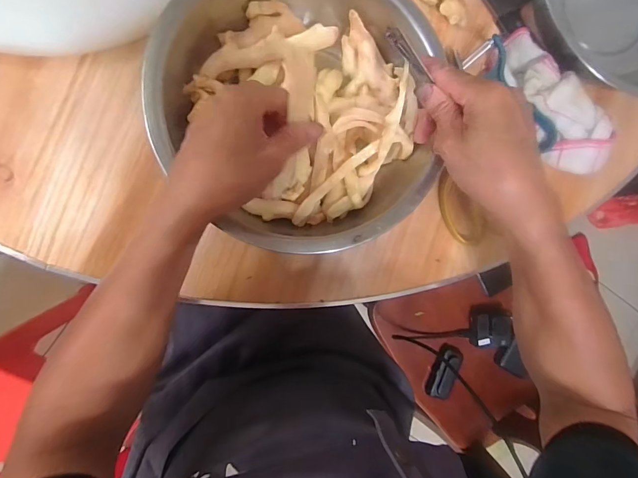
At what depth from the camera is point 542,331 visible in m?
0.33

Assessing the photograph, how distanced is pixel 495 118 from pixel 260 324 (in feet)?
1.17

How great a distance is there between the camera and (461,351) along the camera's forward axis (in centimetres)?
77.5

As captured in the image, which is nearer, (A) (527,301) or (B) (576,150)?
(A) (527,301)

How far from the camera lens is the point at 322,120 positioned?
387mm

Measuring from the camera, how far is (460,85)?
0.28 m

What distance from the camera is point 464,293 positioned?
75.9 cm

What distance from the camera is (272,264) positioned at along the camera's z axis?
42.0 centimetres

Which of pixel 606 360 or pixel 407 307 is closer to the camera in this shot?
pixel 606 360

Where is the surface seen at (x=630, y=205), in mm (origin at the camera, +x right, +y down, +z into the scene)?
(1073, -115, 1234)

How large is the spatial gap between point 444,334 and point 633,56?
55.4cm

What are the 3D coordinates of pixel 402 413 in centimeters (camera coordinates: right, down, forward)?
(11.8, 24.3, 52.1)

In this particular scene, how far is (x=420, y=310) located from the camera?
29.78 inches

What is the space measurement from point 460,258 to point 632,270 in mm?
1319

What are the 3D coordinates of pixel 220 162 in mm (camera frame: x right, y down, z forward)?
(-69, -55, 268)

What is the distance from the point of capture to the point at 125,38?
1.329ft

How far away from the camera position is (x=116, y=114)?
1.329 ft

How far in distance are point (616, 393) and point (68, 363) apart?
457mm

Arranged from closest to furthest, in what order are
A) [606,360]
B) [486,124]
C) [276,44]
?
[486,124] < [606,360] < [276,44]

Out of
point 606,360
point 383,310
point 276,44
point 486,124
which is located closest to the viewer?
point 486,124

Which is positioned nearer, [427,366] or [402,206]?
[402,206]

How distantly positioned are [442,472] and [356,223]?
22.6 centimetres

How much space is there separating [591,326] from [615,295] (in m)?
1.34
